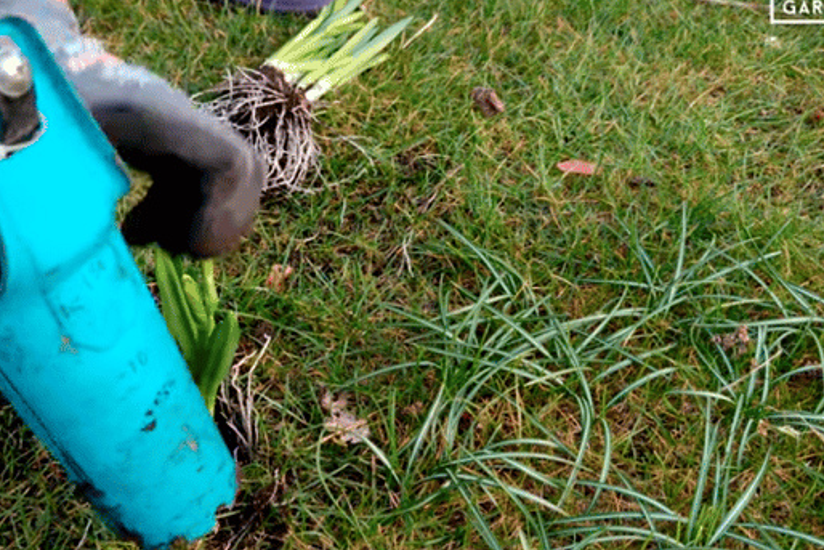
Q: Which one is less deep in the scene, the green shoot at pixel x=197, y=321 or the bulb planter shaft?
(A) the bulb planter shaft
(B) the green shoot
A: (A) the bulb planter shaft
Q: The gray gardening glove at pixel x=151, y=137 — depth?
(A) 49.8 cm
(B) 93.0 cm
A: (A) 49.8 cm
Q: In this image, is pixel x=52, y=342 over 30 cm away from the camera?
(A) Yes
(B) No
A: (A) Yes
Q: Is pixel x=476, y=549 more than 30 cm from where the picture was taken?
(A) Yes
(B) No
A: (A) Yes
